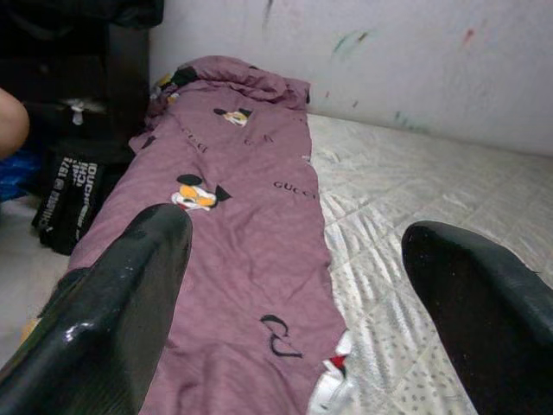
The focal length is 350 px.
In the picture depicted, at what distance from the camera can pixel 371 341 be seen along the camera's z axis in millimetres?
514

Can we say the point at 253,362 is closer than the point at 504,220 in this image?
Yes

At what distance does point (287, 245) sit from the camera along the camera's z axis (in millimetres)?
628

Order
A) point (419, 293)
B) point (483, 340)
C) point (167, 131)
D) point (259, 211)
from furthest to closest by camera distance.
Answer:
1. point (167, 131)
2. point (259, 211)
3. point (419, 293)
4. point (483, 340)

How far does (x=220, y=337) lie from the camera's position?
44.5 centimetres

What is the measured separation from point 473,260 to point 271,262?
519 mm

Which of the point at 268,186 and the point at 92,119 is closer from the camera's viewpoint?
the point at 268,186

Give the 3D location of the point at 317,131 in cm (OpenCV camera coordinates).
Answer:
(13.9, -26.7, 121.6)

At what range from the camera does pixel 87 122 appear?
1.012 m

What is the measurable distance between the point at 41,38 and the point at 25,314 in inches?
26.62

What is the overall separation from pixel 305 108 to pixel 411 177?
17.97 inches

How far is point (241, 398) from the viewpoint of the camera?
0.338 metres

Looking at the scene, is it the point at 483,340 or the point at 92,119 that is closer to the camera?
the point at 483,340

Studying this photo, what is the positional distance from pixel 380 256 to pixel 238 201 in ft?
1.008

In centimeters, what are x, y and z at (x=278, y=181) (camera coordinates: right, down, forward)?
(0.1, -6.3, 81.4)

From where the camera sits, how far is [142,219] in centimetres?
8.7

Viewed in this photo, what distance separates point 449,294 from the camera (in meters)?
0.080

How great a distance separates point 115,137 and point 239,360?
0.902 meters

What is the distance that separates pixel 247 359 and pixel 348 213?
19.20 inches

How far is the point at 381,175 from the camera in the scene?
1.019 metres

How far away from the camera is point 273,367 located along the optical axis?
15.45 inches

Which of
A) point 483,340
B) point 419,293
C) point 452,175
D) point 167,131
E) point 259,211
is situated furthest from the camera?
point 452,175

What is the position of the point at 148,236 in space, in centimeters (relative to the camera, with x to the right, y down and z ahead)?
(-2.9, 0.6, 7.7)
